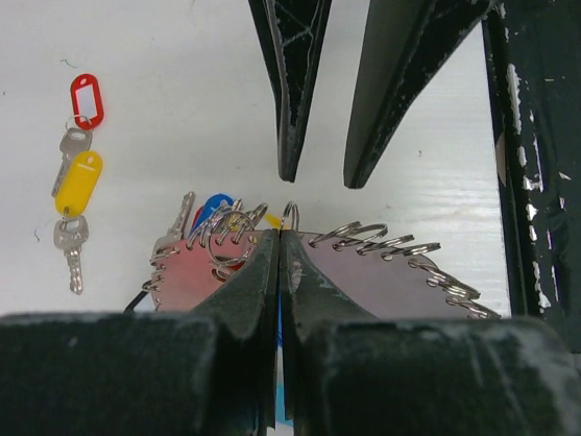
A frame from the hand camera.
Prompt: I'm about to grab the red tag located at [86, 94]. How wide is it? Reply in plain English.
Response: The physical width of the red tag located at [86, 94] comes out to 2.4cm.

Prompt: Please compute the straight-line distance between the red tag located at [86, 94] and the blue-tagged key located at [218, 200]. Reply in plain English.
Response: Straight-line distance, the red tag located at [86, 94] to the blue-tagged key located at [218, 200]: 14.0cm.

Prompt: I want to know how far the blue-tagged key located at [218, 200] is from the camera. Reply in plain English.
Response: From where the picture was taken, the blue-tagged key located at [218, 200] is about 26.5cm away.

